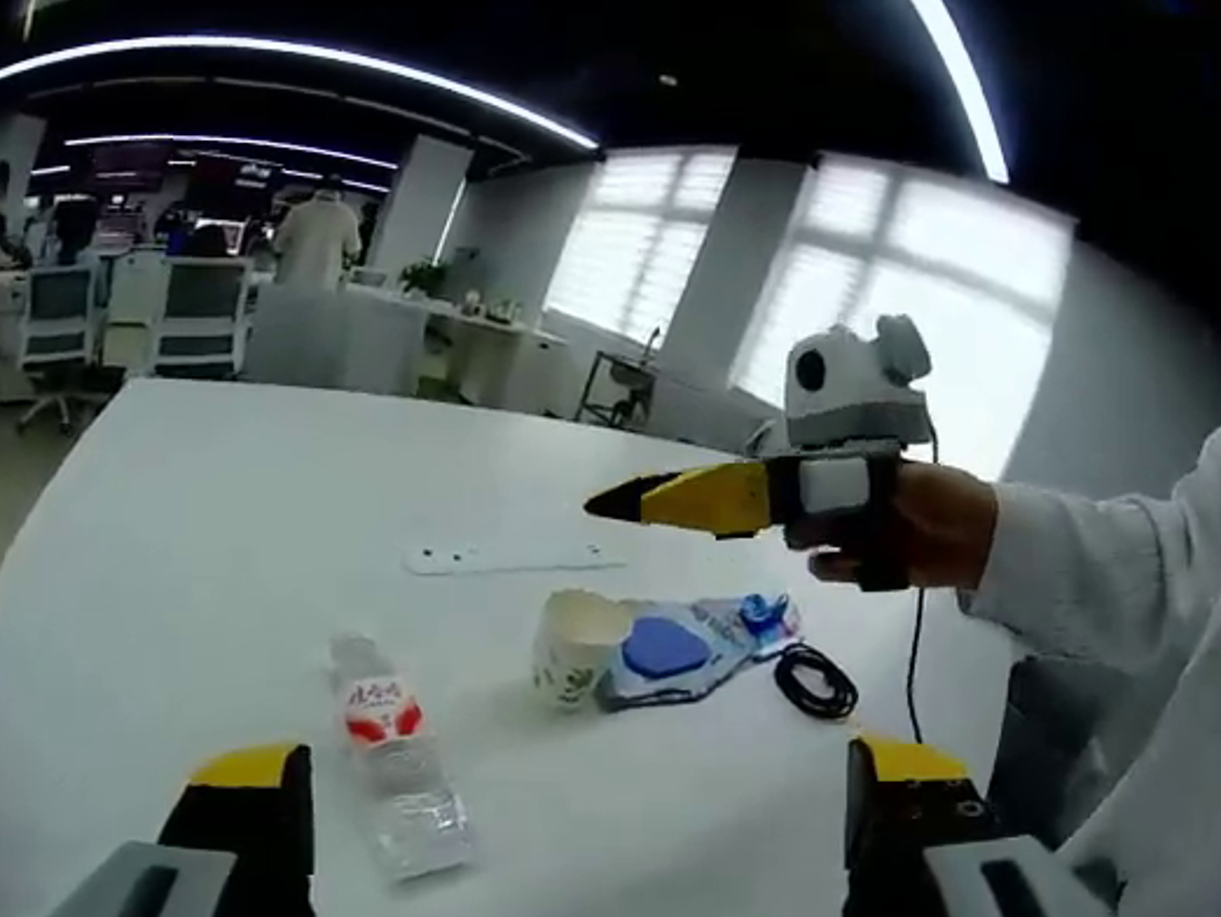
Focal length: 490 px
The paper cup is fixed in place. Closer to the camera or farther from it: which way does the bottle have to go to reach it?
[A] closer
[B] farther

[B]

The paper cup is where the white coat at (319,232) has to end up. Which way does it move, left or right?
[A] left
[B] right

[B]

Quick one: the paper cup narrower than 0.034 metres?
[A] Yes
[B] No

[B]

With the paper cup as the destination, does the white coat travel closer to the camera or farther from the camera?
[A] farther
[B] closer

[B]

Does the bottle need moving right or left to be centred horizontally in the frame?
[A] right
[B] left

[A]

In image coordinates, must the paper cup move up or down to reach the white coat?
[A] down
[B] up

[B]

If someone slid the paper cup over to the bottle, would it travel up or down in the frame?
[A] down
[B] up

[A]

